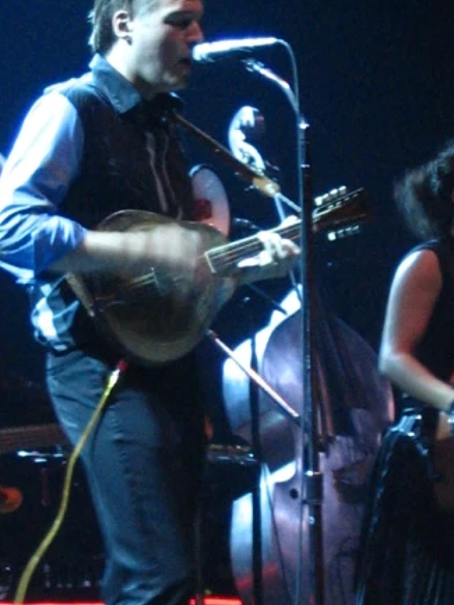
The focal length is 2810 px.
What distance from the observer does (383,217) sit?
12.6 metres

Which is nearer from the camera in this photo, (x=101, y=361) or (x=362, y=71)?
(x=101, y=361)

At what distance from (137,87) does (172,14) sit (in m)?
0.23

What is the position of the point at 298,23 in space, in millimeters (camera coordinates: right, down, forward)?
(312, -1222, 12288)

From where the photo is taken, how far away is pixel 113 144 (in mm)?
7193

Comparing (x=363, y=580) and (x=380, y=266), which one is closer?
(x=363, y=580)

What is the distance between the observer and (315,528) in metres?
6.73

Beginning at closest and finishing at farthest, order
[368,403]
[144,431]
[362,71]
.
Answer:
[144,431]
[368,403]
[362,71]

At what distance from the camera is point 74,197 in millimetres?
7168

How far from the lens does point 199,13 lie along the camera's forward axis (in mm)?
7503

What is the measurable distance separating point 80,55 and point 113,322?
506cm

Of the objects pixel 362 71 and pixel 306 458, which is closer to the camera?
pixel 306 458

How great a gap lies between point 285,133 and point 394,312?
3.61m

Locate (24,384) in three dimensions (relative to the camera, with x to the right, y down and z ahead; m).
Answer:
(-0.72, 0.29, 9.95)

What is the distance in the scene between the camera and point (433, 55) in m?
12.3

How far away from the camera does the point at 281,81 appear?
25.1 feet

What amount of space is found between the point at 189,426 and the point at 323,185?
563cm

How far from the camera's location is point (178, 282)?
7118 mm

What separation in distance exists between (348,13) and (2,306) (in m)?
2.15

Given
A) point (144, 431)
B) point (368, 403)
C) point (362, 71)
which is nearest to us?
point (144, 431)

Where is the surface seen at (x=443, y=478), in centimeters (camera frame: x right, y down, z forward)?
(65, 53, 846)

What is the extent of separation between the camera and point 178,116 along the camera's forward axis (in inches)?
297

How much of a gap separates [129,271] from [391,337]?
79.9 inches
